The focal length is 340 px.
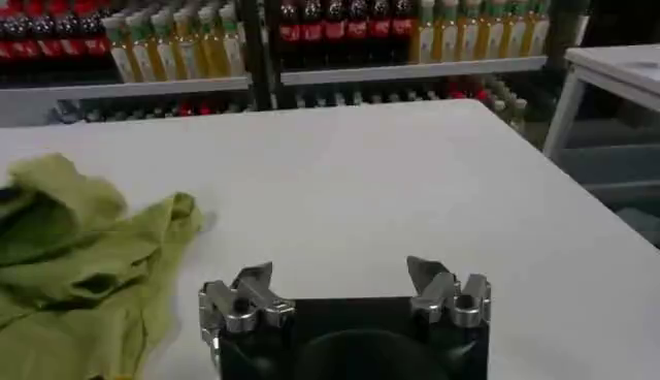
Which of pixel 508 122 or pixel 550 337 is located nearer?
pixel 550 337

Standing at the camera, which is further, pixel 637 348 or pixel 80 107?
pixel 80 107

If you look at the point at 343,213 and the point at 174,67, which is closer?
the point at 343,213

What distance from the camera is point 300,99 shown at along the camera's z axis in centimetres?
128.6

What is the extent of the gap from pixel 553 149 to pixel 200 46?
1.169 meters

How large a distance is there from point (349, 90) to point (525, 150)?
91.5 centimetres

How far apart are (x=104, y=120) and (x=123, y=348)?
4.195 feet

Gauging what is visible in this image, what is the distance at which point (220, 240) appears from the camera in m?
0.372

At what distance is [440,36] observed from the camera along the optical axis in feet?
3.555

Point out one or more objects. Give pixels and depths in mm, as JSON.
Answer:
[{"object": "T-shirt", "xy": [73, 258], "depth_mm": 303}]

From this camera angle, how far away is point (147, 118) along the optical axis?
1258mm

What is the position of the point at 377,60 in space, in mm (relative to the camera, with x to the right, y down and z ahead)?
(145, -450, 1129)

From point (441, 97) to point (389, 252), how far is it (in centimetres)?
107.8

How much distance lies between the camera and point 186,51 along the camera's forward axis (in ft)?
3.546

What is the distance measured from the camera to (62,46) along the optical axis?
1059 mm

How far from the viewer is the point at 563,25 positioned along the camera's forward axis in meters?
1.035

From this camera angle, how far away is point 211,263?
34.3cm

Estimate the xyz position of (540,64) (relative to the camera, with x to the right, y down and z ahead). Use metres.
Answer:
(0.685, -0.437, 1.121)
